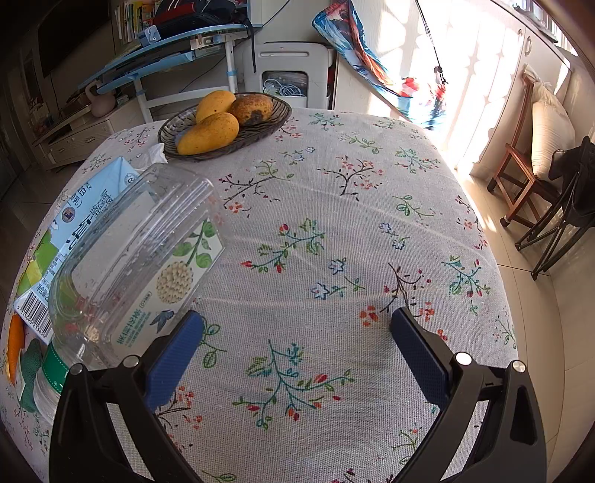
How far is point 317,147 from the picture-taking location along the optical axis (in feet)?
0.636

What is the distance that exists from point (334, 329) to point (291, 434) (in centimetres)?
5.6

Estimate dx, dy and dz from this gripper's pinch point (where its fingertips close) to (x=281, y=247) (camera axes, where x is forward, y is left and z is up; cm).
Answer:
(0.4, 1.0, 3.8)

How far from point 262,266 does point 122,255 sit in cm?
7.5

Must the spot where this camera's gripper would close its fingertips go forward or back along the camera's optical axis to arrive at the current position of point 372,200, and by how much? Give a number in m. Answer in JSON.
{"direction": "forward", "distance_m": 0.025}

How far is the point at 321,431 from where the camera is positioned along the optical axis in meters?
0.077

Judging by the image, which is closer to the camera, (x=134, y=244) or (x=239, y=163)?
(x=134, y=244)

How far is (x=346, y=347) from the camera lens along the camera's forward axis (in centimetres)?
10.0

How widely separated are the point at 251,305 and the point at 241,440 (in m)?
0.069

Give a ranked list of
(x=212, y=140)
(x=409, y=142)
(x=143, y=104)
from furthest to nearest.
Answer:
1. (x=143, y=104)
2. (x=409, y=142)
3. (x=212, y=140)

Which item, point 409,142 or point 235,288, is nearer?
point 235,288

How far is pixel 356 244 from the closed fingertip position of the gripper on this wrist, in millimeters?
52

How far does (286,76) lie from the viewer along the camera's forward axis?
73.9 cm

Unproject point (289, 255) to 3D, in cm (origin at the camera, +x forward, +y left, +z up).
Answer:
(13.0, 0.4, -0.3)

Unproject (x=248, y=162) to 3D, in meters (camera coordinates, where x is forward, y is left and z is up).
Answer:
(0.181, 0.041, 0.074)

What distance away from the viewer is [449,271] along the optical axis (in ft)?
0.394

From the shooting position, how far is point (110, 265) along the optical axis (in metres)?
0.067

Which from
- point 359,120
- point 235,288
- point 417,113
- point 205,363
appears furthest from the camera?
point 417,113

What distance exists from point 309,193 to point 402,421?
15.1cm

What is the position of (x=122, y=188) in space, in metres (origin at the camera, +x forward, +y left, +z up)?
(0.102, 0.103, 0.036)

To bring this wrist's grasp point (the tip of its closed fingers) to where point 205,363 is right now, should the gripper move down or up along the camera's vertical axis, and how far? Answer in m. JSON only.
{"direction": "down", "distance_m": 0.019}

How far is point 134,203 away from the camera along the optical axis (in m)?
0.083

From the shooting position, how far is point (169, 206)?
8.1 cm

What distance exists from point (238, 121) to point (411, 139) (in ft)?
0.608

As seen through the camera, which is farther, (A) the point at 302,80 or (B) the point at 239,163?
(A) the point at 302,80

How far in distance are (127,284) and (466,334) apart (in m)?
0.164

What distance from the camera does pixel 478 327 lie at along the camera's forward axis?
9.7 cm
